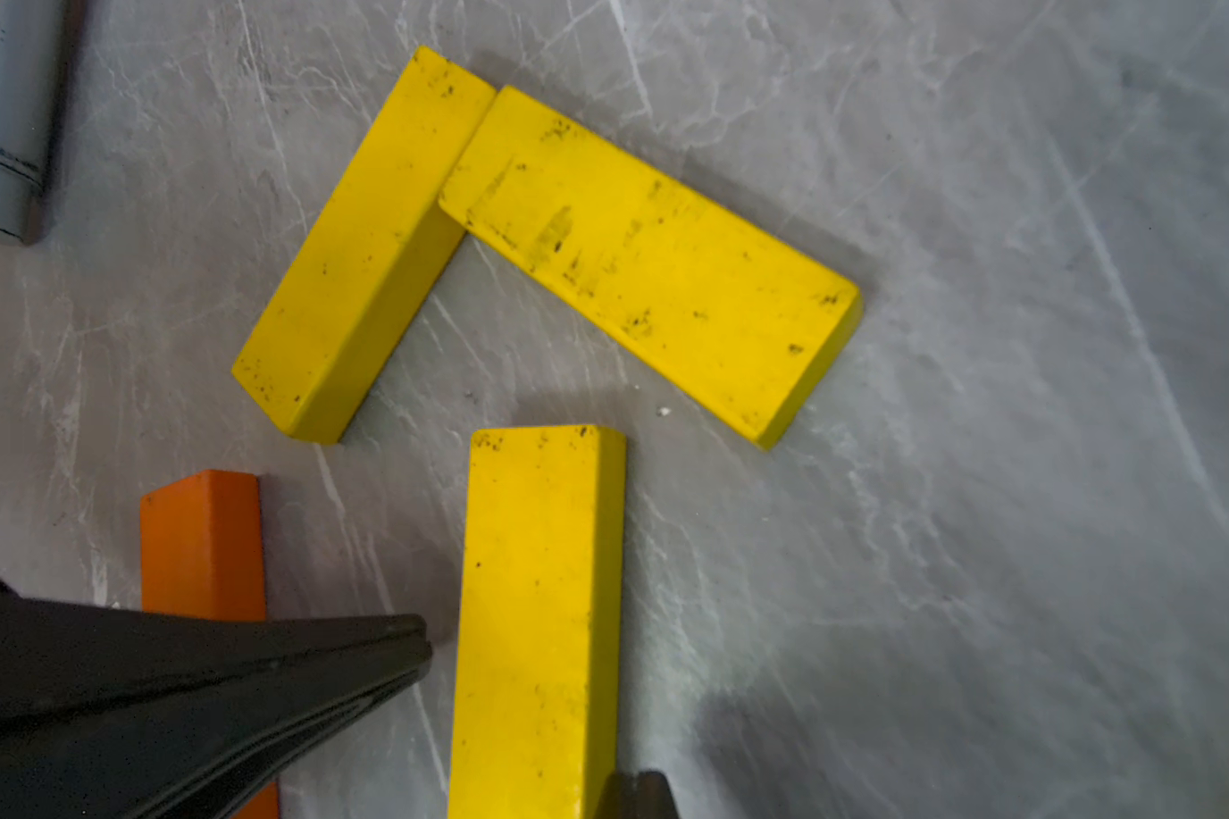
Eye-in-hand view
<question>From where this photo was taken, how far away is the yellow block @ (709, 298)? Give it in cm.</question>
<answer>10.8 cm</answer>
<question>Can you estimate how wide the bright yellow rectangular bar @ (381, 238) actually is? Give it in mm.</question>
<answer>32 mm</answer>
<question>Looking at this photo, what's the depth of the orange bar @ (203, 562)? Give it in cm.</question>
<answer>15.0 cm</answer>
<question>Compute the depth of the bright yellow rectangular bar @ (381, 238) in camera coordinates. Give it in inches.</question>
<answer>5.5 in</answer>
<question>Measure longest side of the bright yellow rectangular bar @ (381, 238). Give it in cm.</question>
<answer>8.9 cm</answer>
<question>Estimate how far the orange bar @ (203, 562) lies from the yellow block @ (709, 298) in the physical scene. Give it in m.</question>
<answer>0.138 m</answer>
